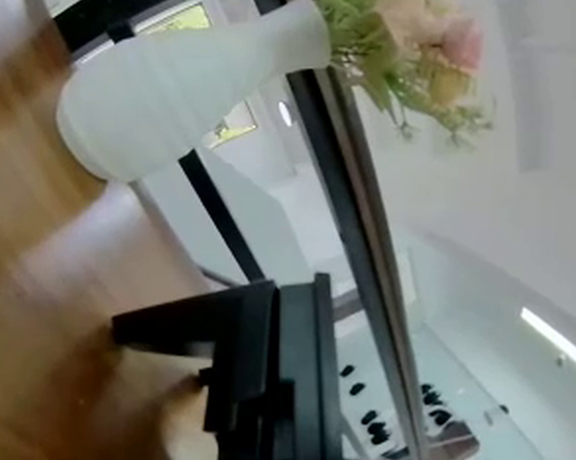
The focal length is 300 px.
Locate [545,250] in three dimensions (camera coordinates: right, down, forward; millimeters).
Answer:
(2168, 36, 2068)

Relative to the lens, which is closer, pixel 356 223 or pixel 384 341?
pixel 356 223

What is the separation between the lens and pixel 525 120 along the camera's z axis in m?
2.992

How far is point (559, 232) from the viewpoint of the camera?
7.049 feet

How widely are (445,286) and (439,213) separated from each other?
4.791 ft

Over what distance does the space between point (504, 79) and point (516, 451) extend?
433.5 cm

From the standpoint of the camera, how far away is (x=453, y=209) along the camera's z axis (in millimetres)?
3133

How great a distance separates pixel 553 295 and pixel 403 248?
2.347 metres

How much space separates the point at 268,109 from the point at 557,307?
674.5cm

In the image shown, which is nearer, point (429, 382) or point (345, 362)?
point (429, 382)

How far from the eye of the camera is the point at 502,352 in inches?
123.73

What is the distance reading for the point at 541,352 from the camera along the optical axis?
282.1 centimetres

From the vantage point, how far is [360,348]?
4.309 meters

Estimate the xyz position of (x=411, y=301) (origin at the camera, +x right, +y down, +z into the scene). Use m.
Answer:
(1.909, 1.036, 4.262)

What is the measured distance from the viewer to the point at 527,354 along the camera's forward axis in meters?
2.928

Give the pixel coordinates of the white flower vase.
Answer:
(187,105)

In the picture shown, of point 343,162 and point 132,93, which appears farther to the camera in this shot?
point 343,162

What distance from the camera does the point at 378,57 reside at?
0.693 feet
